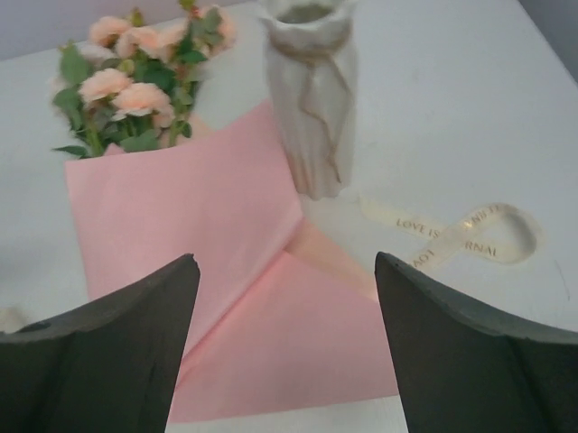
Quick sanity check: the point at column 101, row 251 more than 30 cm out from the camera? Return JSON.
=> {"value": true}
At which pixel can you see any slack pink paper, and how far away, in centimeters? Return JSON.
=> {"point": [181, 225], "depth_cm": 45.1}
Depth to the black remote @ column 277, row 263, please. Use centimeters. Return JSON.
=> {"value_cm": null}
